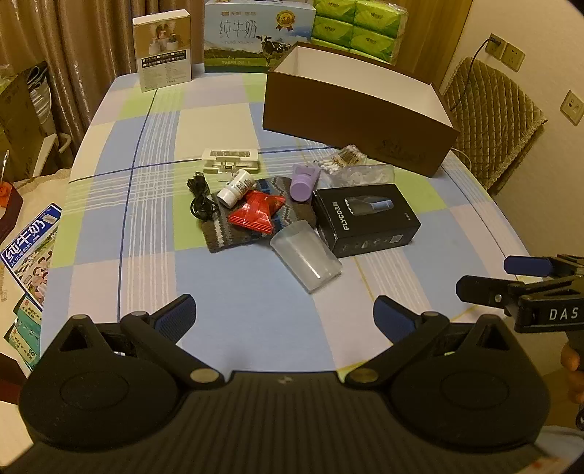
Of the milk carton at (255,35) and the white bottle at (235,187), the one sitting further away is the milk carton.
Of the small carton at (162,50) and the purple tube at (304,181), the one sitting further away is the small carton.
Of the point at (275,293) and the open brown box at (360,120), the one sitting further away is the open brown box at (360,120).
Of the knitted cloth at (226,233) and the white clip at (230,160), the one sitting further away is the white clip.
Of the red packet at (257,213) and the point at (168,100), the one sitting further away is the point at (168,100).
